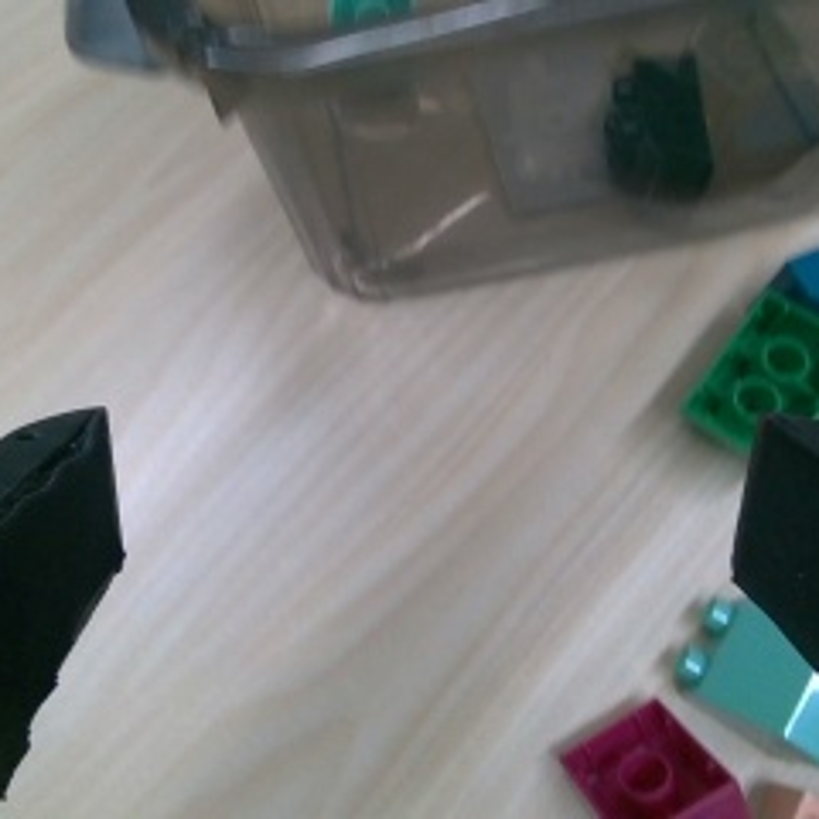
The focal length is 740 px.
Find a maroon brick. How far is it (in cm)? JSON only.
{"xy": [656, 776], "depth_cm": 18.5}
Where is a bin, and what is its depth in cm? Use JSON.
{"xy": [441, 189], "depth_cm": 19.7}
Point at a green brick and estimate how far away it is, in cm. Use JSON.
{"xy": [772, 366], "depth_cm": 22.4}
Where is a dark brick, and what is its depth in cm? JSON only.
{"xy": [660, 121], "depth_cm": 18.3}
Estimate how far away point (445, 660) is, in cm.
21.6
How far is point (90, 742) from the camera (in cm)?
21.8
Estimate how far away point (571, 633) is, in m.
0.215
